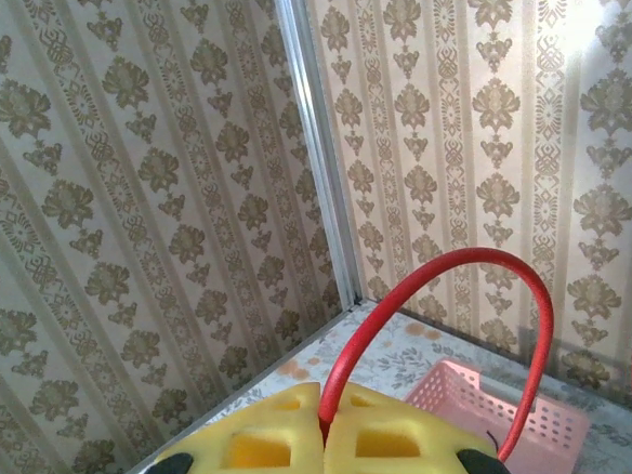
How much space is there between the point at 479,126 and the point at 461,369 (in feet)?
1.18

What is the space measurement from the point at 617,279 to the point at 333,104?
1.786 feet

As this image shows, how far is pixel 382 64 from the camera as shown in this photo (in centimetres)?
68.8

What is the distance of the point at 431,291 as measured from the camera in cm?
83.7

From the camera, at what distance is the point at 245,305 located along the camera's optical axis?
33.08 inches

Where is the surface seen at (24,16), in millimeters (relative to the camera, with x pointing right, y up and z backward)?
(-364, 275, -528)

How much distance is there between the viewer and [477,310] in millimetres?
767

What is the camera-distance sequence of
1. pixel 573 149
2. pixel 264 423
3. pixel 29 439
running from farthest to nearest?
pixel 29 439
pixel 573 149
pixel 264 423

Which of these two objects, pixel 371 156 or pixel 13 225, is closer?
pixel 13 225

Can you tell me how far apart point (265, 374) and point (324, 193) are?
0.39 meters

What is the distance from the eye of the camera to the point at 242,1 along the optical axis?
70.6 centimetres

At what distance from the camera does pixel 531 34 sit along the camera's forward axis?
50.9cm

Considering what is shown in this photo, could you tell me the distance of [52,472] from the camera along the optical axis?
65.8 cm

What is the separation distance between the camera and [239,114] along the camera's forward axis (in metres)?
0.74

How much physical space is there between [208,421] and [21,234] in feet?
1.42

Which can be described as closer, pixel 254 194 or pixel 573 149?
pixel 573 149

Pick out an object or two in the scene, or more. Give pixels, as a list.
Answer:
- red cable (461, 254)

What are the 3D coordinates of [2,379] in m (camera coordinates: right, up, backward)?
(-0.443, -0.201, -0.589)
